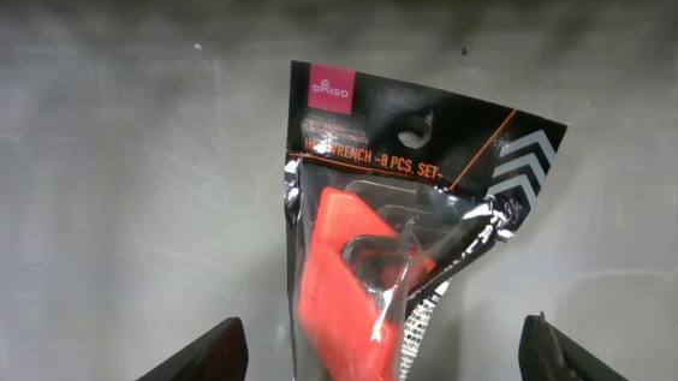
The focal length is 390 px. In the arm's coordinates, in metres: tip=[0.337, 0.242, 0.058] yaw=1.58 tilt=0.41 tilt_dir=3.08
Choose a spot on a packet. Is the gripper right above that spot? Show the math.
Packet: at (417, 161)
Going straight down, the gripper lands at: (380, 332)
Offset right in the image ≈ 0.011 m
Offset up in the image ≈ 0.044 m
Image right, in the arm's axes = (cos(yaw), sin(yaw)) = (cos(1.58), sin(1.58)) = (-0.009, 1.000)
Image up, in the arm's axes = (-sin(yaw), cos(yaw)) = (-1.000, -0.009)
Move = offset right × image right + offset up × image up = 0.011 × (-0.009, 1.000) + 0.044 × (-1.000, -0.009) = (-0.044, 0.011) m
Goal = tip + move = (0.337, 0.242) + (-0.044, 0.011) = (0.293, 0.253) m
Distance to move = √((-0.044)² + 0.011²) = 0.045 m
Lined up (within 0.02 m)? 0.045 ≥ 0.02, so no
